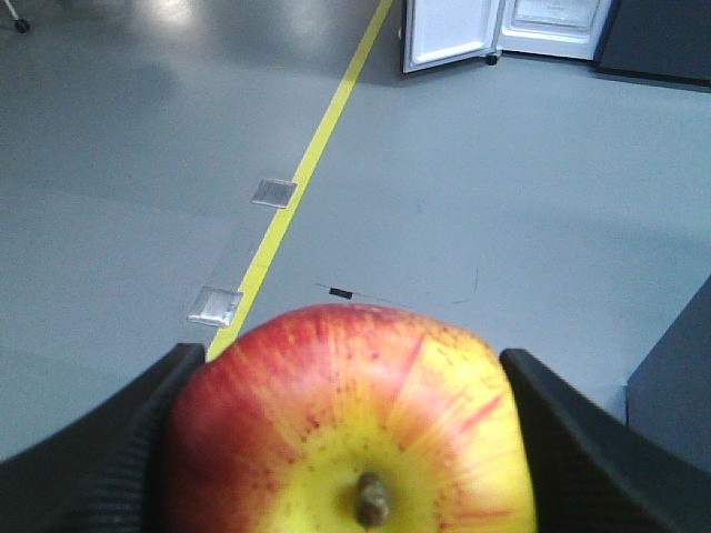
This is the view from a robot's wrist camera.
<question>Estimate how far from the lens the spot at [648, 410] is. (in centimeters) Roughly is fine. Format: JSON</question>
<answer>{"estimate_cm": 112}</answer>
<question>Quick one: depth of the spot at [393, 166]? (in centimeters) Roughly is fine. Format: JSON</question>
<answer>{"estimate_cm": 180}</answer>
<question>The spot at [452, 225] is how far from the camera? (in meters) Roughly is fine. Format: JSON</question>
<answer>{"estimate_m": 1.63}</answer>
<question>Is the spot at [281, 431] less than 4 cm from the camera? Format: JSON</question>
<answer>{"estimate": false}</answer>
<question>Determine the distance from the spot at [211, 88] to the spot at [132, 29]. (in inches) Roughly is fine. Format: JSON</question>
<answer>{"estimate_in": 25}</answer>
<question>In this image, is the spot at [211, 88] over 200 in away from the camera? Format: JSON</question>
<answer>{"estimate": false}</answer>
